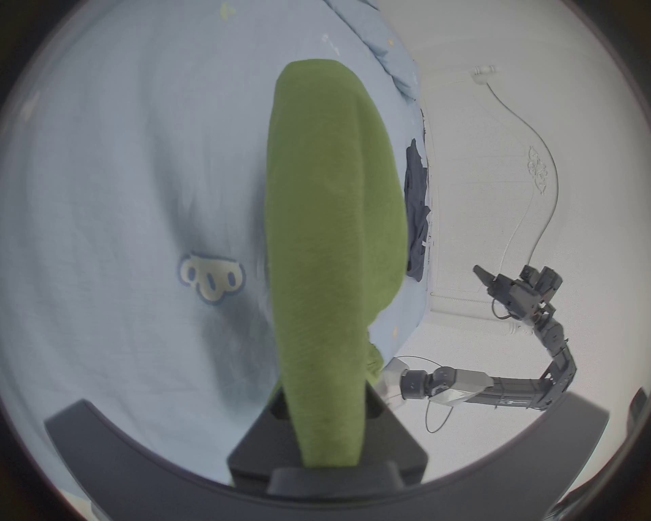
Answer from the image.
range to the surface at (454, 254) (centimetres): 70
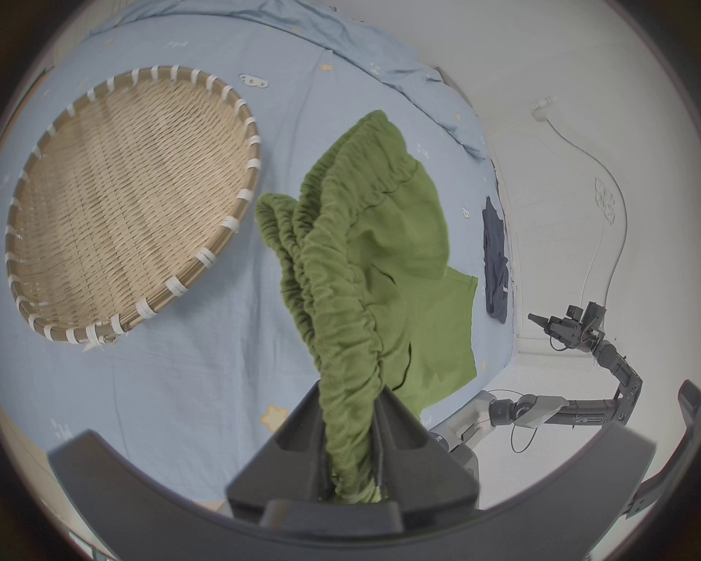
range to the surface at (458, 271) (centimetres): 40
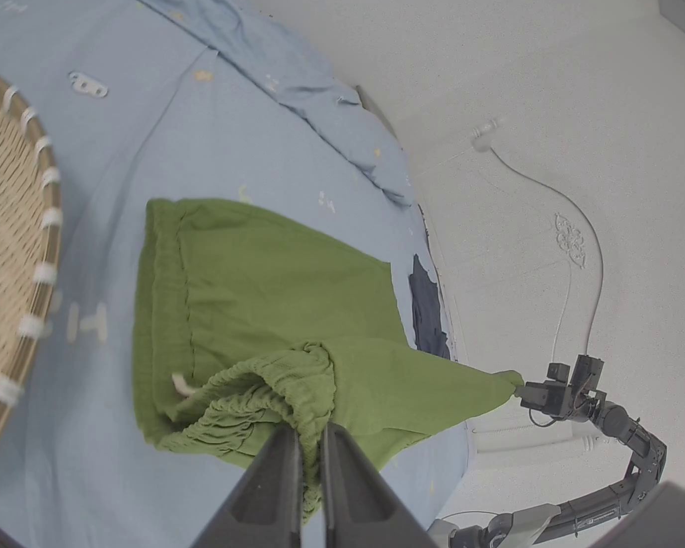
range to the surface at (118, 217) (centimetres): 17
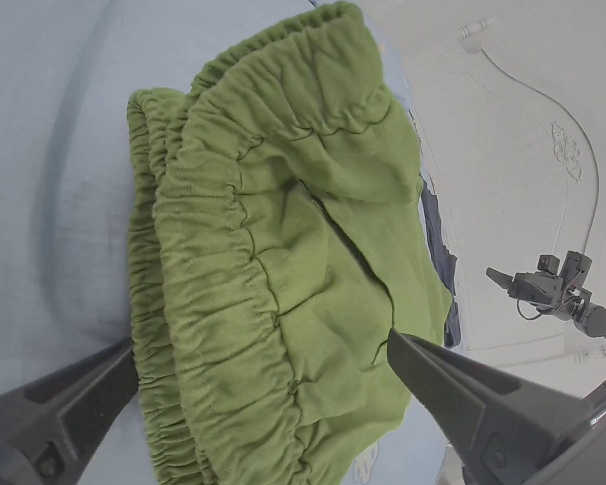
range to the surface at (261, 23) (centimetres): 18
